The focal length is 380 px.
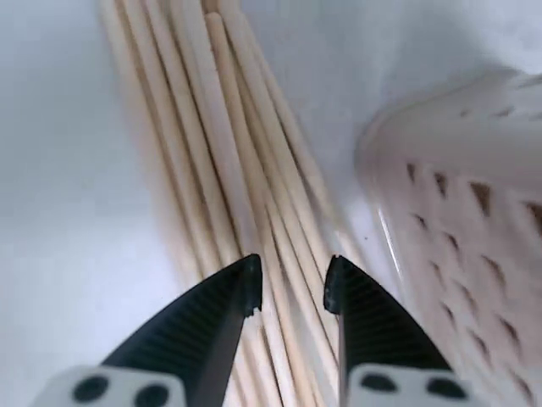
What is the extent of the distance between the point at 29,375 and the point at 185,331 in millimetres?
98

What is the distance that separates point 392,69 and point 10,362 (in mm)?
180

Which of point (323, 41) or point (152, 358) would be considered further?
point (323, 41)

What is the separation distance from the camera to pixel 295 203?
14.0 centimetres

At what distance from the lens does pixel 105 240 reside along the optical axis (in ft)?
0.459

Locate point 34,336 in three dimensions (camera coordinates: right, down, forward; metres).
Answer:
(-0.093, 0.050, 0.145)

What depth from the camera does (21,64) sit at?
0.122 metres

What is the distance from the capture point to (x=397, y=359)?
0.082m

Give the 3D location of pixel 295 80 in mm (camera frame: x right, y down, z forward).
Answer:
(5, -43, 134)

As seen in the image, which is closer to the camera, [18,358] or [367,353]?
[367,353]

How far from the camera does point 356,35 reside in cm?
13.2

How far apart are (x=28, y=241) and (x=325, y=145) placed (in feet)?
0.367

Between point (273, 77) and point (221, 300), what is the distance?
76mm

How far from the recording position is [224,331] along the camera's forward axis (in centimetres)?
9.8

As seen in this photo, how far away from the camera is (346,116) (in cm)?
13.9

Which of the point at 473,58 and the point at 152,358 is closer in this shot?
the point at 152,358

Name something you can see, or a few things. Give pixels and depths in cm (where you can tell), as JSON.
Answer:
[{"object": "basket wall", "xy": [457, 195]}, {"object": "chopsticks", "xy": [229, 162], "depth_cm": 13.5}]

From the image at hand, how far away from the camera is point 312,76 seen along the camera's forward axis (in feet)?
0.440
